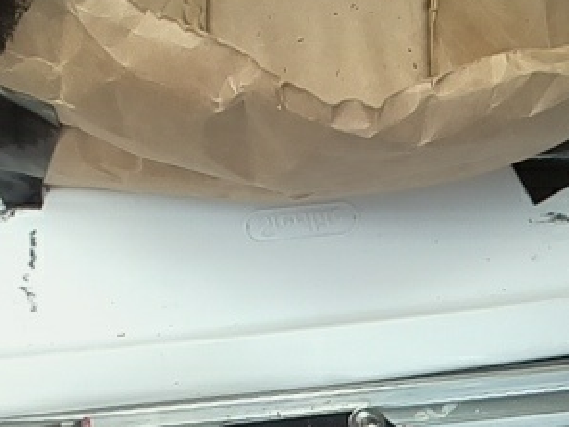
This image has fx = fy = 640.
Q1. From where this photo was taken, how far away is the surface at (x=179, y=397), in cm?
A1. 26.4 centimeters.

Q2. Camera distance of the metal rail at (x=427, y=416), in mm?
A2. That's 266 millimeters.

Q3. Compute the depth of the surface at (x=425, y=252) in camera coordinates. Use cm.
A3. 28.1 centimeters, roughly.

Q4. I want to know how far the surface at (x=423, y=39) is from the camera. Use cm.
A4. It's 30.0 centimeters away.

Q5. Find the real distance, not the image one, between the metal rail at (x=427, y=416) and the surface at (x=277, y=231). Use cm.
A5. Estimated: 10.3 centimeters.

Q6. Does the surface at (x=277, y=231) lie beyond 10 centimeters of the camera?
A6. yes

